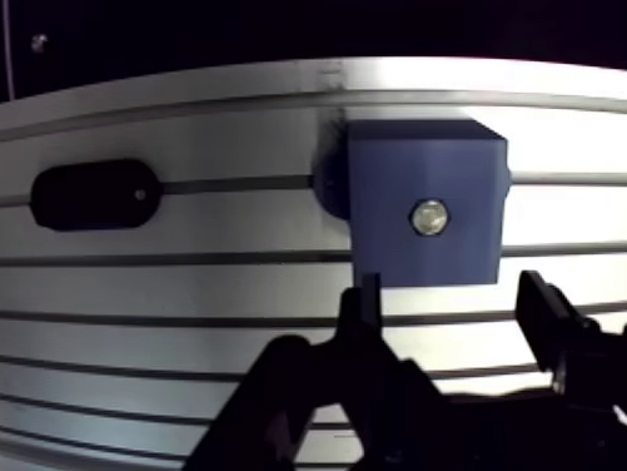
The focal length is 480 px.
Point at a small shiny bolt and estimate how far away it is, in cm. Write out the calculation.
Location: (429, 216)
Edge pixels: (411, 217), (448, 217)
Span in the image = 448 - 411 = 37 px
Actual span ≈ 1.8 cm
Distance = focal length · actual span / span in the image = 480 · 1.8 / 37 = 23.4 cm
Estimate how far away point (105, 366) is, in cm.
34.4
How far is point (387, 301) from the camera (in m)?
0.323
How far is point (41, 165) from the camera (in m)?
0.280
